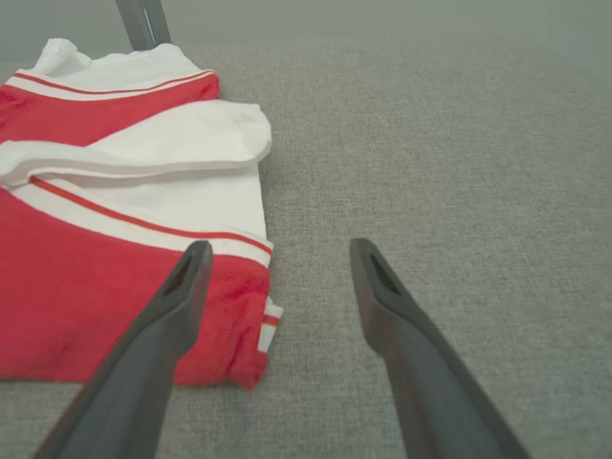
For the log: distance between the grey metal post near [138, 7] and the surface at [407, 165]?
54.7 centimetres.
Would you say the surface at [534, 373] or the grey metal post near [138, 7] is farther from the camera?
The grey metal post near [138, 7].
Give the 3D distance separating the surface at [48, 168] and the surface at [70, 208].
2.4 centimetres.
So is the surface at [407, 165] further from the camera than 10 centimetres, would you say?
Yes.
